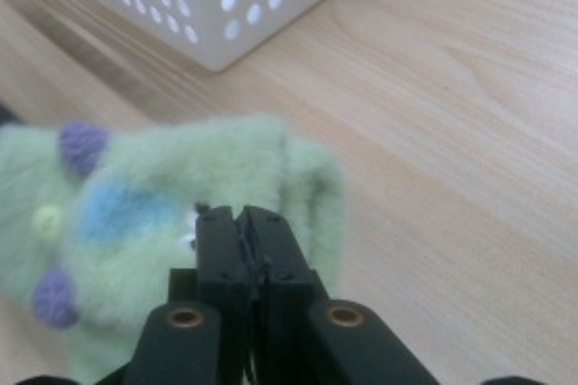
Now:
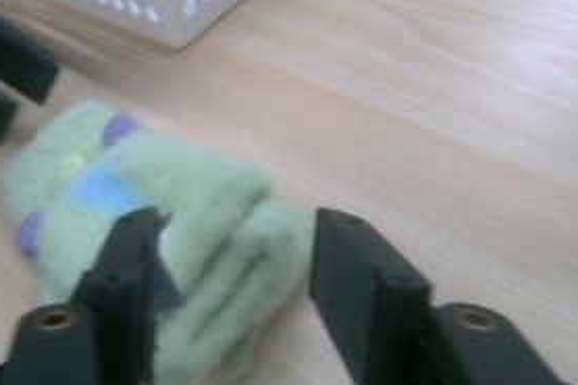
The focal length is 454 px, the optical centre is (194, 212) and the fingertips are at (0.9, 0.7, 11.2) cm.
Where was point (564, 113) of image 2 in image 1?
out of view
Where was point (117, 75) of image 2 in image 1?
[147, 94]
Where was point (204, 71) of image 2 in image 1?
[240, 102]
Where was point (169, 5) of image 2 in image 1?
[209, 27]
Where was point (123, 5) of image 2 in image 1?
[162, 19]
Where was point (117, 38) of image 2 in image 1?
[153, 51]
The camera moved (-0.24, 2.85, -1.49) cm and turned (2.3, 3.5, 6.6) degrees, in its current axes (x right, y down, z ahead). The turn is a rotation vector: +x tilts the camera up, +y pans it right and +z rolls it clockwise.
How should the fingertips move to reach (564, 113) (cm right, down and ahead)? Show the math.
In image 1: out of view, so can't triangulate
Depth by eye: about 18.0 cm
Right of the camera: about 14.9 cm
Down from the camera: about -4.0 cm
From the fingertips = (right, down, depth) - fingertips = (14.9, -4.0, 18.0) - (0.9, 0.7, 11.2) = (14.0, -4.7, 6.8) cm
Between the fingers? no
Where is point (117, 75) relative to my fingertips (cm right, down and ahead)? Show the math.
In image 1: (147, 94)
Lens distortion: small
Without the rotation = (147, 94) rotated by (-2.3, -3.5, -6.6) degrees = (107, 120)
Shift in y = 120 - 75 = 45 px
Pixels from centre = 120 - 212 = -92 px
Depth = (focal length * move down - pixels from centre * move ahead) / shift = (454 * 2.85 - (-92) * (-1.49)) / 45 = (1293.9 - 137.08) / 45 = 1156.82 / 45 = 25.7 cm
Right of the camera = (x - centre x) * depth / focal length = (117 - 194) * 25.7 / 454 = -4.4 cm
Down from the camera = (y - centre y) * depth / focal length = (75 - 212) * 25.7 / 454 = -7.8 cm
From the fingertips = (right, down, depth) - fingertips = (-4.4, -7.8, 25.7) - (0.9, 0.7, 11.2) = (-5.3, -8.5, 14.5) cm
Between the fingers? no
